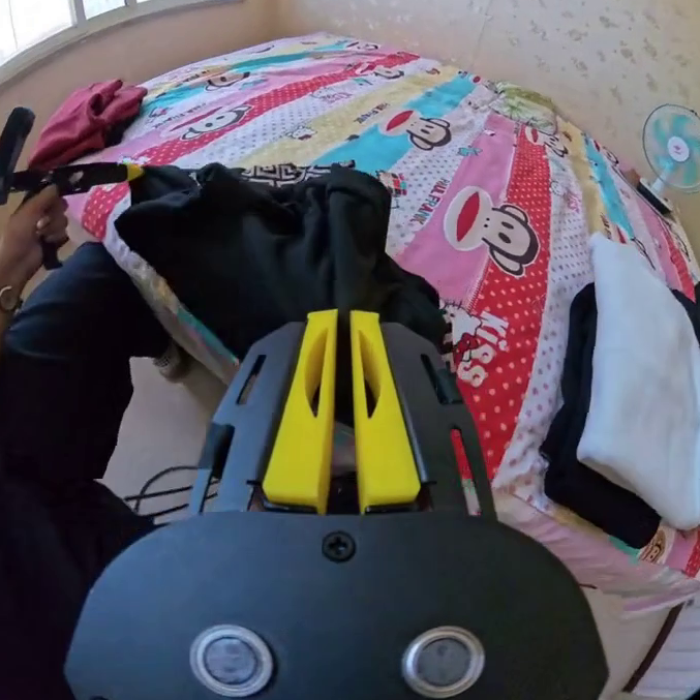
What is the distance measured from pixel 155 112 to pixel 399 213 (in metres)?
0.738

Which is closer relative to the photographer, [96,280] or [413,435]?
[413,435]

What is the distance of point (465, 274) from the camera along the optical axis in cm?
36.8

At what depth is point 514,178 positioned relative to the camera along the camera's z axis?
1.700 feet

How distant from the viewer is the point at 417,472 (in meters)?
0.066

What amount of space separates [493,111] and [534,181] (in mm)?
524

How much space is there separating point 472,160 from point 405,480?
0.694 m

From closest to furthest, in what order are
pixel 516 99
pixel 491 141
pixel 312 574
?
pixel 312 574 < pixel 491 141 < pixel 516 99

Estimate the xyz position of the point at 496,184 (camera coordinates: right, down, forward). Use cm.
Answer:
(31.1, -33.4, 49.4)

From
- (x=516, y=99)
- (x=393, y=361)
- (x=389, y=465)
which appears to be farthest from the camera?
(x=516, y=99)

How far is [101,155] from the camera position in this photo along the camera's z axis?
39.6 centimetres

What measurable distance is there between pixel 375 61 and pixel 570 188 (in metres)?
0.933

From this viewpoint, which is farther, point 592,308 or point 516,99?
point 516,99

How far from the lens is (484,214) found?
17.41 inches

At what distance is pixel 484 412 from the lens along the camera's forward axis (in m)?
0.285

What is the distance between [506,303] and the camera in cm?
35.5

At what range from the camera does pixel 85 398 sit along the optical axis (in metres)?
0.280

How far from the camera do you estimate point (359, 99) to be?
591 mm

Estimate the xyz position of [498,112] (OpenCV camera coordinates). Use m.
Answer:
(0.566, -0.852, 0.752)

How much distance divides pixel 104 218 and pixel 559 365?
0.729 m

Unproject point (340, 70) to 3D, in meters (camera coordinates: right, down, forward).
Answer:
(-0.021, -0.956, 0.703)

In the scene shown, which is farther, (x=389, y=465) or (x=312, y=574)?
(x=389, y=465)

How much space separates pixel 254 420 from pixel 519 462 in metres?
0.303
